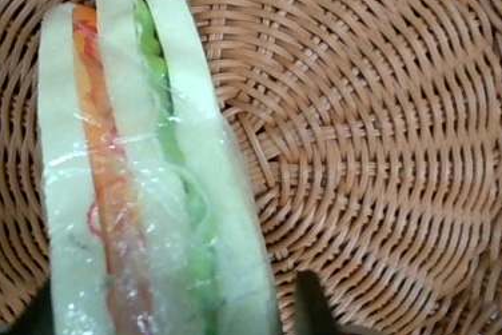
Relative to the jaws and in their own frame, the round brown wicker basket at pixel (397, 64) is 0.074 metres right, 0.070 metres up and 0.036 metres forward.
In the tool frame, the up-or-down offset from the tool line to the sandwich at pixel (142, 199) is 0.041 metres up.
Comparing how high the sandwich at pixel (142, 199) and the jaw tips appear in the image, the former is higher.
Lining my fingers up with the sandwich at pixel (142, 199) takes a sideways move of 0.008 metres left.
